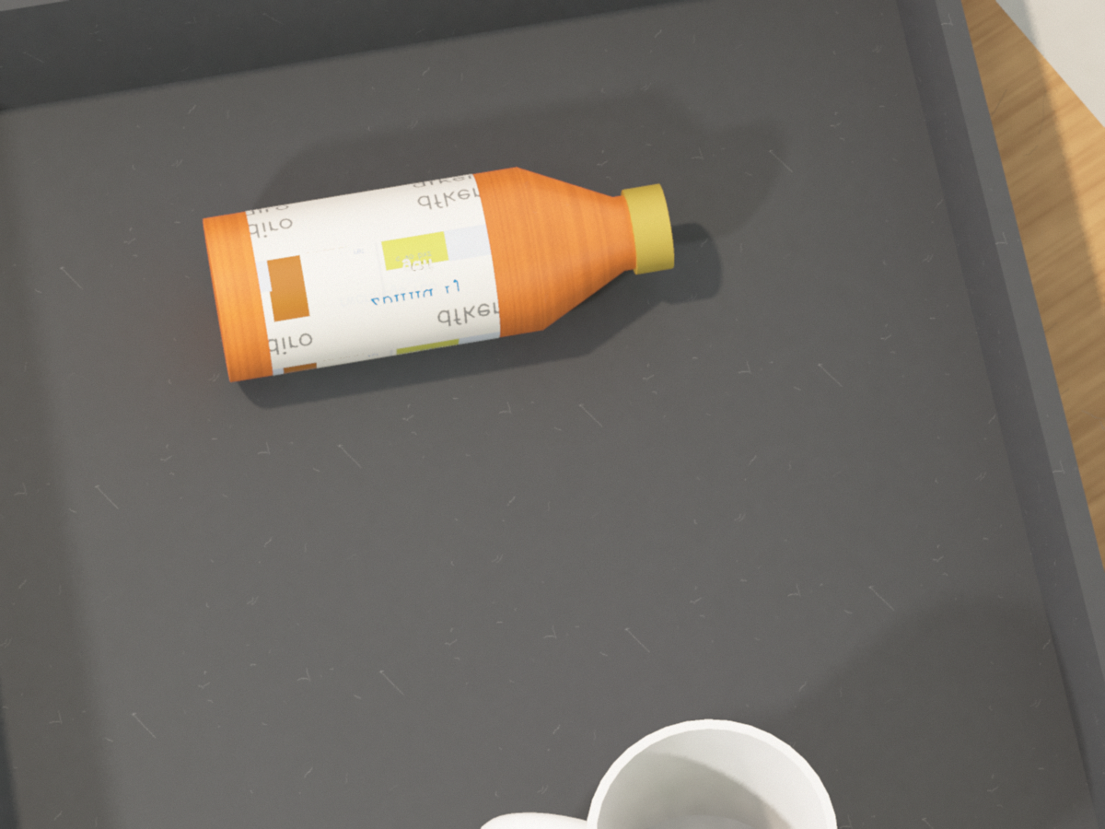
What's the range from the camera to the bottle seen at 421,266? No need to be exact. Reply in plain English.

1.6 meters from the camera.

How far into the scene is the point at 489,78, counting from the camera? No need to be exact. Reply in plain English.

Around 1.7 meters.

How distant is the point at 735,5 from the point at 378,705? No need to be exact. Reply in plain English.

approx 0.3 meters

